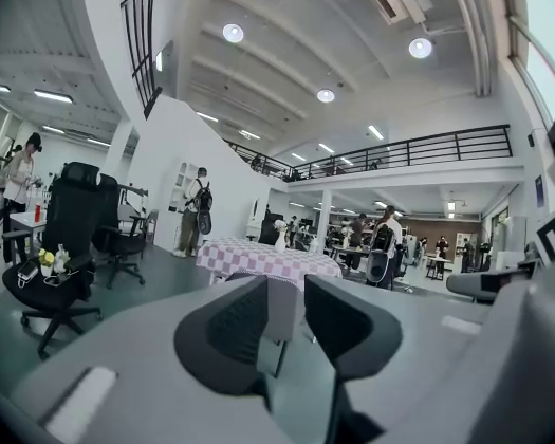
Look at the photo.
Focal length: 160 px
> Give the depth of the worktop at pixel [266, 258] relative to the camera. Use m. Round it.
1.3 metres
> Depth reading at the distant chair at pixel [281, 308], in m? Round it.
0.7 metres
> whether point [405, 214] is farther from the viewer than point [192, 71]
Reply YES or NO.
YES
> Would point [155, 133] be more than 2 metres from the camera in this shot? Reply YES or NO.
YES
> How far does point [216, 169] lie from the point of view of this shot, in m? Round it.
3.8 metres
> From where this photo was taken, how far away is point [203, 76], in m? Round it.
4.3 metres
